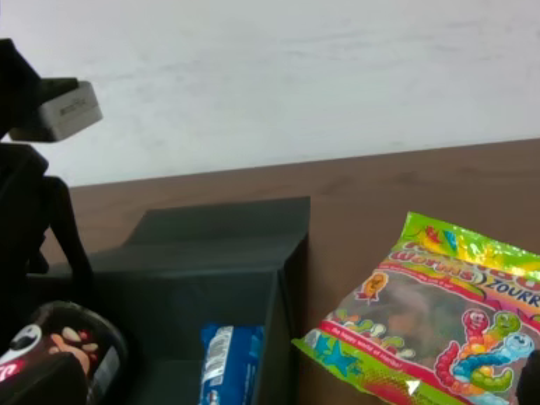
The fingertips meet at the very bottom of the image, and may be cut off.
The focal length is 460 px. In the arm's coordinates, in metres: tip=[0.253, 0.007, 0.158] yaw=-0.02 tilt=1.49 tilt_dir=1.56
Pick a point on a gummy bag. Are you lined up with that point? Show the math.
Gummy bag: pixel (428, 337)
Spot straight below the gripper: below the image
Offset right in the image ≈ 0.063 m
Offset up in the image ≈ 0.150 m
Image right, in the arm's axes = (cos(yaw), sin(yaw)) = (cos(-0.02), sin(-0.02)) = (1.000, -0.020)
Image up, in the arm's axes = (-sin(yaw), cos(yaw)) = (0.020, 1.000)
Move = offset right * image right + offset up * image up = 0.063 * (1.000, -0.020) + 0.150 * (0.020, 1.000) = (0.066, 0.149) m
New position = tip + move = (0.253, 0.007) + (0.066, 0.149) = (0.319, 0.156) m
Distance to move = sqrt(0.066^2 + 0.149^2) = 0.163 m
Lined up (within 0.02 m)? 0.163 >= 0.02, so no
